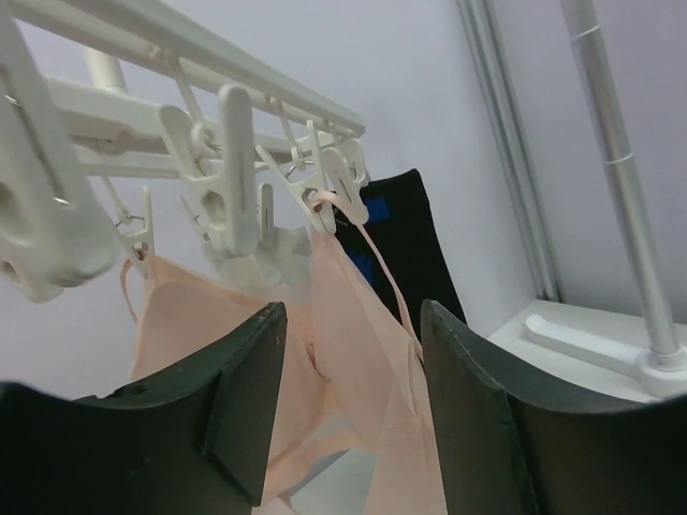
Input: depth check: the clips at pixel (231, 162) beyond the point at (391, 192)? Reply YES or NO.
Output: NO
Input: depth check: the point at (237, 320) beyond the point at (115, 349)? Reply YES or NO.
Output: NO
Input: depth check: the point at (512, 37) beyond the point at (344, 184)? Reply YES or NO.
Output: YES
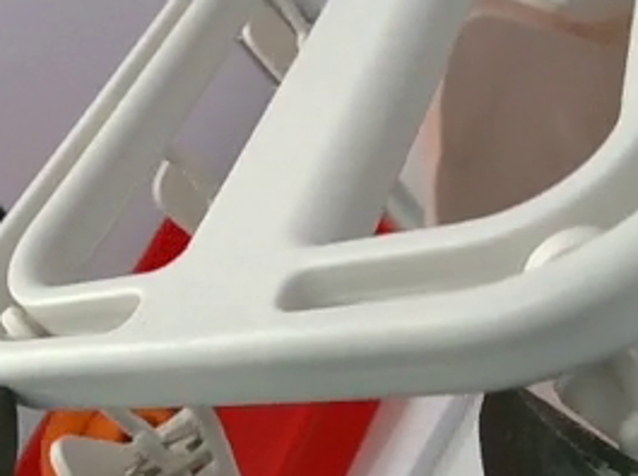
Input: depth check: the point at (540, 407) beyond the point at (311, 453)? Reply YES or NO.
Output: NO
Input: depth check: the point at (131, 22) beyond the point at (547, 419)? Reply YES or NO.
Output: YES
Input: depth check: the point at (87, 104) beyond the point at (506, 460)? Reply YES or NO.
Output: YES
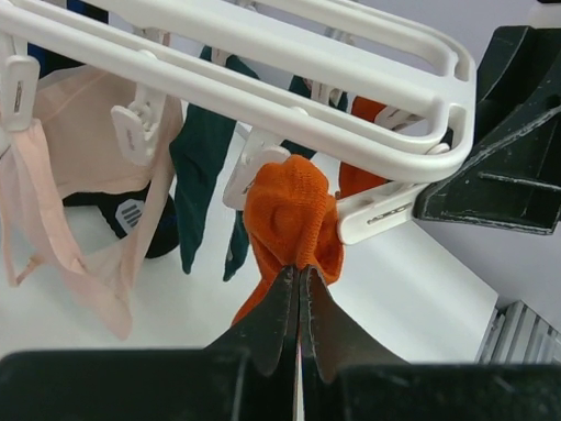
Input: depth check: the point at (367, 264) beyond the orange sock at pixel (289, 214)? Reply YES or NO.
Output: YES
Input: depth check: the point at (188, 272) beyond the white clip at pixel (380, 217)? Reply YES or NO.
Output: YES
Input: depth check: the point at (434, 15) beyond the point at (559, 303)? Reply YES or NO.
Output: NO
